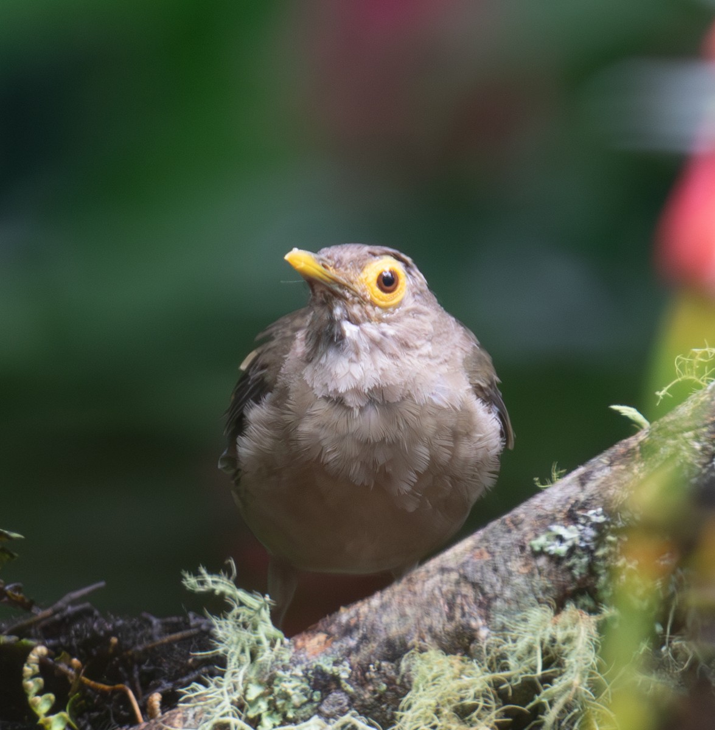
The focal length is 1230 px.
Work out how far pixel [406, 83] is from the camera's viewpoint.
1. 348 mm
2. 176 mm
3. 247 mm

1

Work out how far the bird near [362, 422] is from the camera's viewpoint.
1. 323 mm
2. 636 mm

1

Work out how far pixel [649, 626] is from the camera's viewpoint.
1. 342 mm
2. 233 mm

2

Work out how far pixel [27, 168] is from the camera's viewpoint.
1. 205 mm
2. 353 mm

2

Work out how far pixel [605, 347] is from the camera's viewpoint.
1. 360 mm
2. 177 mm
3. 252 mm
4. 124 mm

1

